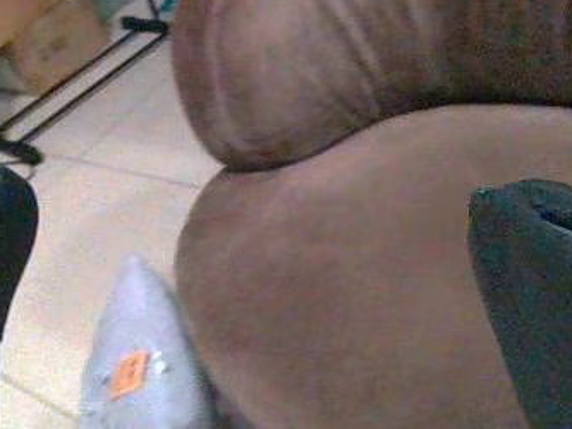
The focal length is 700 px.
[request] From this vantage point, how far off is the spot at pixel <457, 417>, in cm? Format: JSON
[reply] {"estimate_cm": 56.4}
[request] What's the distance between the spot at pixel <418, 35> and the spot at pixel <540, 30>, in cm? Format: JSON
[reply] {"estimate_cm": 13.3}
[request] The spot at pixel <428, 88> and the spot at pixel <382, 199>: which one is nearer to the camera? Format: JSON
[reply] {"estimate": "spot at pixel <382, 199>"}
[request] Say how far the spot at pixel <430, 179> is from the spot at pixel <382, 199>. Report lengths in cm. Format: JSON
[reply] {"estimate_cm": 5.8}
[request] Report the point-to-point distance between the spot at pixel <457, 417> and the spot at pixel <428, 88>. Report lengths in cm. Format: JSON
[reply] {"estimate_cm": 45.5}
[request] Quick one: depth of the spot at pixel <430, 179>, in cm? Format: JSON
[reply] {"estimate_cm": 76.5}
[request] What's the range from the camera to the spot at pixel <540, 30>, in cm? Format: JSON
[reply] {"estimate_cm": 79.3}
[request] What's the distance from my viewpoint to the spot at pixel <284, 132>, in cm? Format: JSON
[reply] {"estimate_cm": 84.7}
